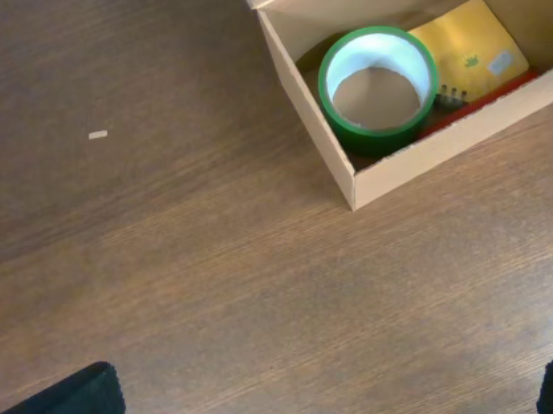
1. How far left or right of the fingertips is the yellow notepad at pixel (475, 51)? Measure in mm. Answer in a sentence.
The lateral move that lines the hand up with the yellow notepad at pixel (475, 51) is 117 millimeters to the right.
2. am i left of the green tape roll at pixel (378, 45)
Yes
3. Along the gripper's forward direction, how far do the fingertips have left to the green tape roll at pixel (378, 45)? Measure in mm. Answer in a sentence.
Ignoring sideways offset, the green tape roll at pixel (378, 45) is ahead of the fingertips along the gripper's pointing direction by 309 millimeters.
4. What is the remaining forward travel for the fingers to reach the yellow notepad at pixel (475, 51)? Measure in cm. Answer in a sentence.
The approach depth from the fingertips to the yellow notepad at pixel (475, 51) is about 32.0 centimeters.
